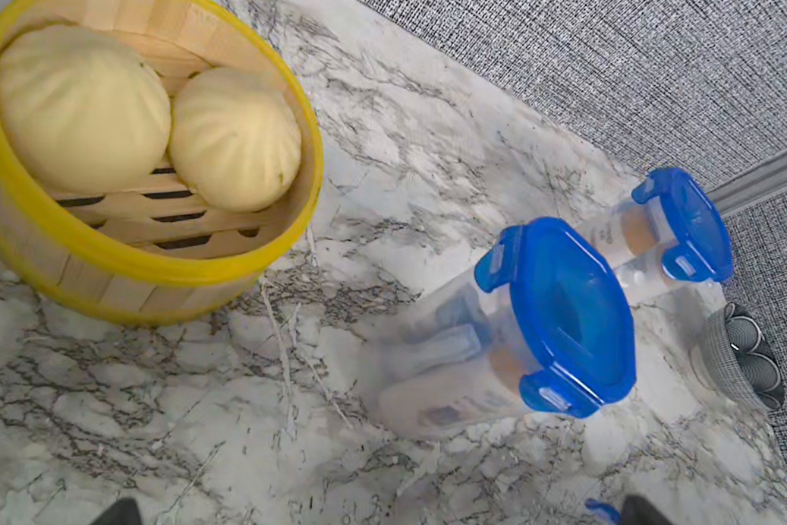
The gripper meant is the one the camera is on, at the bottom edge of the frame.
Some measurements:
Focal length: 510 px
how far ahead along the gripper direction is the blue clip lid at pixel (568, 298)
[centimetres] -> Approx. 13.3 cm.
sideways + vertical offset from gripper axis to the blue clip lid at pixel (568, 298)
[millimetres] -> Right 91 mm; down 42 mm.
